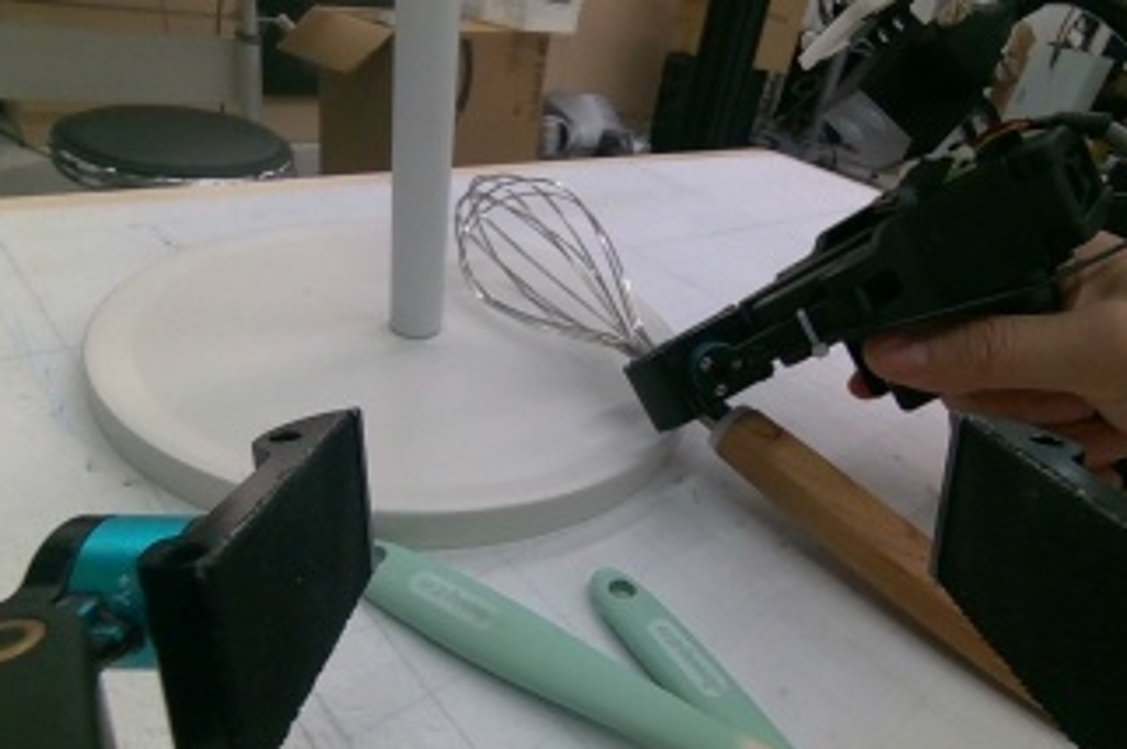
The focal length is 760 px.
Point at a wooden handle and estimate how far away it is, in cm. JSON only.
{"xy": [866, 533], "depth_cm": 20.9}
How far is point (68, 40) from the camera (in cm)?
154.7
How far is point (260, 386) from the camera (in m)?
0.24
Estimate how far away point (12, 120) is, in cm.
193.8
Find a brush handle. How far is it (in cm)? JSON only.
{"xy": [435, 600], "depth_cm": 18.0}
